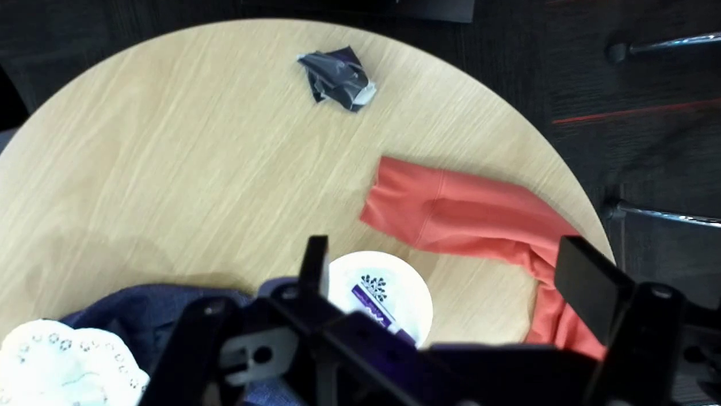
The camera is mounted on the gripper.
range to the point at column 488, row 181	506 millimeters
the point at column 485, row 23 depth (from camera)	1166 millimeters
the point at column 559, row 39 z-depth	1174 millimeters
